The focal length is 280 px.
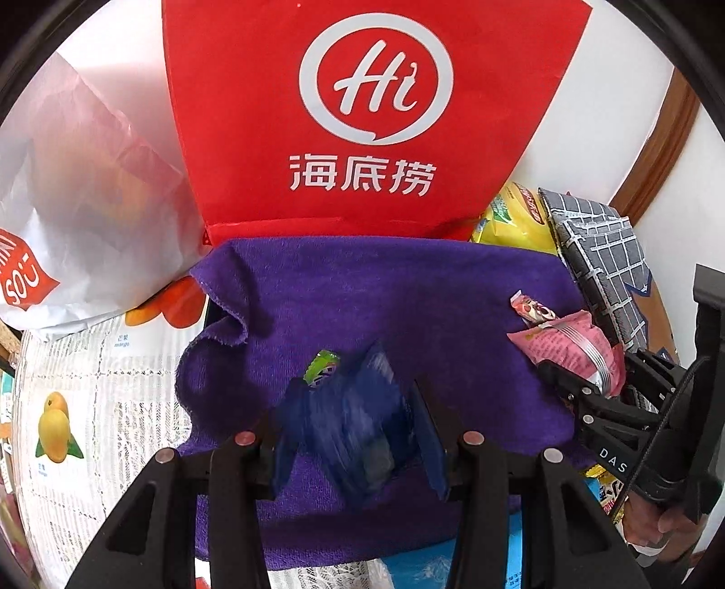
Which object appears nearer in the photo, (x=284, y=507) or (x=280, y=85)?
(x=280, y=85)

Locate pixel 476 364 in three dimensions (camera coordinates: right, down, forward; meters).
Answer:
(0.092, 0.039, 0.201)

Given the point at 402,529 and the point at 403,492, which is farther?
the point at 403,492

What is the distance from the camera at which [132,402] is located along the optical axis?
0.148 metres

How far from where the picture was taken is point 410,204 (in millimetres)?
189

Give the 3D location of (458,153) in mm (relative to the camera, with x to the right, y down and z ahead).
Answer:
(66, -106, 153)

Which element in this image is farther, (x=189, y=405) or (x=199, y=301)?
(x=199, y=301)

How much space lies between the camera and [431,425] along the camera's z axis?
0.081m

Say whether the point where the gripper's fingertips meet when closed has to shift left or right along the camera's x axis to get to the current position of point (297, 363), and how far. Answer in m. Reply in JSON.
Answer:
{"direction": "left", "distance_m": 0.040}

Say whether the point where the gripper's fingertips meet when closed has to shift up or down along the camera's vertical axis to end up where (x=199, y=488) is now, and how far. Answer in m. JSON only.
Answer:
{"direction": "down", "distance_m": 0.017}

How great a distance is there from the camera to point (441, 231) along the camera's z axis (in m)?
0.216

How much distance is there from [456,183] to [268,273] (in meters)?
0.154

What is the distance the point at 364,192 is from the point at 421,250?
69mm

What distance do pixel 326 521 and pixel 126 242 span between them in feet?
0.721

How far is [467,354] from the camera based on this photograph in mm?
205

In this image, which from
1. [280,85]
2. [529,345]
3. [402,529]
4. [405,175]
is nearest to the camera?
[280,85]

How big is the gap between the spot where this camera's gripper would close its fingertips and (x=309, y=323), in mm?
83

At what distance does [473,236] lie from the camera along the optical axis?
0.242 meters

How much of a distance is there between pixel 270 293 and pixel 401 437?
0.484ft

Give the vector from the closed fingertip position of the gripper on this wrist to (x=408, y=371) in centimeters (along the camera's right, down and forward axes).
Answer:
(3.6, 0.6, 6.1)

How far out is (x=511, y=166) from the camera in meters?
0.160

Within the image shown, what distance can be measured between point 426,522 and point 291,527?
0.079m

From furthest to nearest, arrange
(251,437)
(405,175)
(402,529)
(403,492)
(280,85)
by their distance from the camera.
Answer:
(405,175), (403,492), (402,529), (280,85), (251,437)

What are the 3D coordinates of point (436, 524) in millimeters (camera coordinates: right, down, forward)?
(46, 123, 124)

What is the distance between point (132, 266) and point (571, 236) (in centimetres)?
40.7

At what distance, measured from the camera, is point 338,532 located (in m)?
0.122

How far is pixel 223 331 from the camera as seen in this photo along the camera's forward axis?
6.14 inches
